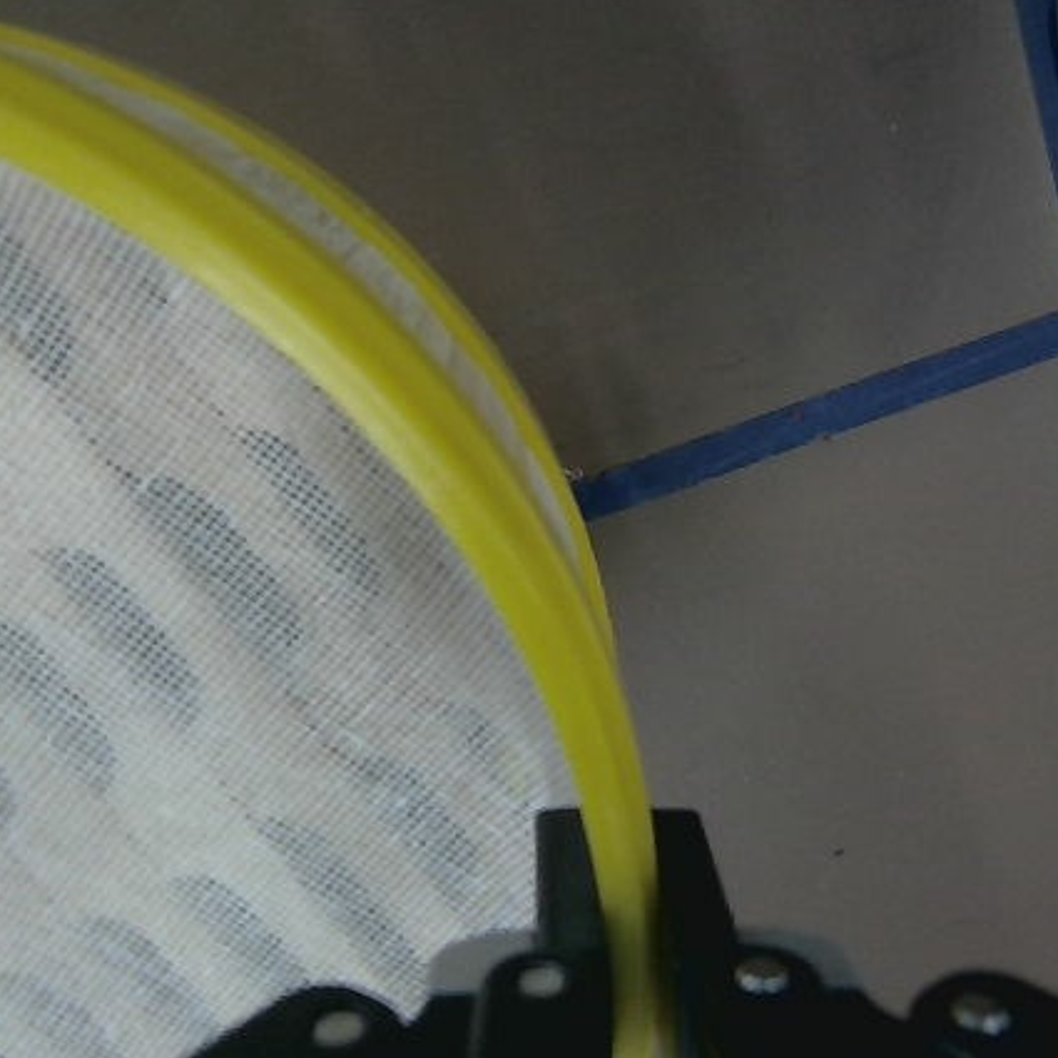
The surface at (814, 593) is 0.0 cm above the work surface.
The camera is 25.0 cm above the work surface.
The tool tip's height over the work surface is 11.1 cm.
